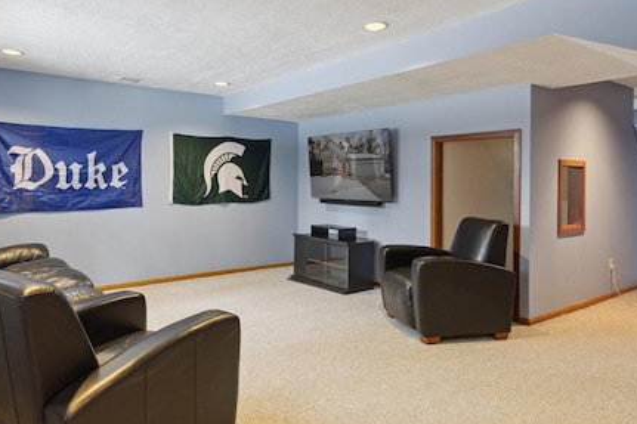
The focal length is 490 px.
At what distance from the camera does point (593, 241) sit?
205 inches

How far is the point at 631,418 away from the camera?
8.78 feet

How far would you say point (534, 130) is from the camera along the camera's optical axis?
4.43m

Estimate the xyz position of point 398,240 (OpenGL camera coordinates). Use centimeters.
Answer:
(91, -32, -565)

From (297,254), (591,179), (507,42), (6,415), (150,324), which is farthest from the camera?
(297,254)

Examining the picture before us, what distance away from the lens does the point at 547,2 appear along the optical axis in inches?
116

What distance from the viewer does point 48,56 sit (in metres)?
4.21

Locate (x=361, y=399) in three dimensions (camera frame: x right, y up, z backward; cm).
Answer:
(24, -107, -280)

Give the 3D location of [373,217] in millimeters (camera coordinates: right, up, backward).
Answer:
(654, -72, -5963)

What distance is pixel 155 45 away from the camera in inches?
153

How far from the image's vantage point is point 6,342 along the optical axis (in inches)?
60.0

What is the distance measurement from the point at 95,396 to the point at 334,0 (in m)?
2.54

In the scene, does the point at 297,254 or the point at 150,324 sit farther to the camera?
the point at 297,254

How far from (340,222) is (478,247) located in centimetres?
247

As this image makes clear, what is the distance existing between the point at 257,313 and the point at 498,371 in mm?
2182

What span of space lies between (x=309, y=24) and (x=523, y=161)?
231cm

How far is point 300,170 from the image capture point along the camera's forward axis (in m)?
7.14

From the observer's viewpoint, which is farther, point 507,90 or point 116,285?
point 116,285

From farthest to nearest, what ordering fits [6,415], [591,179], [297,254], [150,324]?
[297,254] → [591,179] → [150,324] → [6,415]

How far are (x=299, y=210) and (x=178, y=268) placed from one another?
2.02 meters

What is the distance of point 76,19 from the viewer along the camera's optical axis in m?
3.27

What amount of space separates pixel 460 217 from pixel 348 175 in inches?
58.0
